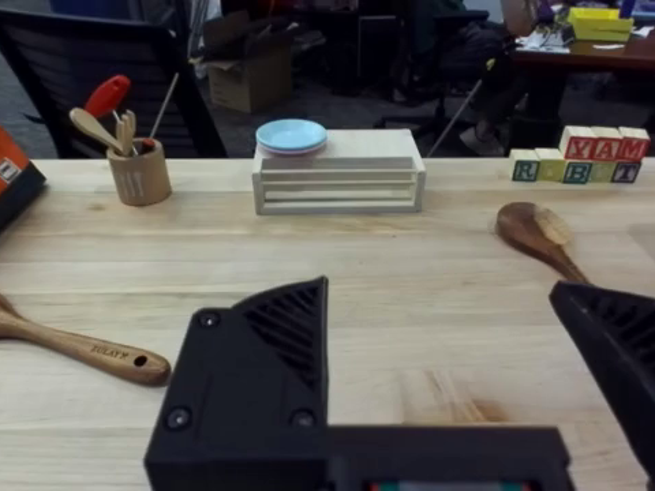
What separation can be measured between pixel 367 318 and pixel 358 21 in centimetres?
320.2

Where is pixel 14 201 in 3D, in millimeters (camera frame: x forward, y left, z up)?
(538, 337, 48)

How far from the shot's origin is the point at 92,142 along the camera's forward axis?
1101mm

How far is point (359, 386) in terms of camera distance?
0.360 metres

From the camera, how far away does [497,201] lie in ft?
1.899

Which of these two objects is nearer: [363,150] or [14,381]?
[14,381]

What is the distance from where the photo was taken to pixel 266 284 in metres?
0.454

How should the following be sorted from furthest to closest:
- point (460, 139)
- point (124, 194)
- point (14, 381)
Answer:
point (460, 139), point (124, 194), point (14, 381)

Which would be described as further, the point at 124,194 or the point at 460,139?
the point at 460,139

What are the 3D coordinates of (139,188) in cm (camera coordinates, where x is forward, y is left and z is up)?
(55.3, 20.8, 6.3)

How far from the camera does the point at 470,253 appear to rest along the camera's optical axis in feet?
1.624

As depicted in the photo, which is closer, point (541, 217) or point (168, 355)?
point (168, 355)

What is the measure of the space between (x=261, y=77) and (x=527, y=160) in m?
2.697

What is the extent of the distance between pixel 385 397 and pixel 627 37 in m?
1.765

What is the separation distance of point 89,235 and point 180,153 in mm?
529

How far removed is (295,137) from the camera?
0.557 metres

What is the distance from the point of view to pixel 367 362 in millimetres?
378

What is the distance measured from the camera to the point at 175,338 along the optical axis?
397 millimetres

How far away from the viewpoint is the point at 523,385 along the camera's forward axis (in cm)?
36.2

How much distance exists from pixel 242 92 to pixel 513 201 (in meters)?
2.723

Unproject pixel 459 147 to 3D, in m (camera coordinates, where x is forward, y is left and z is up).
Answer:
(2.778, -0.736, 0.544)

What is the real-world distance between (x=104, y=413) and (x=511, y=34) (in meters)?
1.730

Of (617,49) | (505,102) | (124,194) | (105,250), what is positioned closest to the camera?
(105,250)
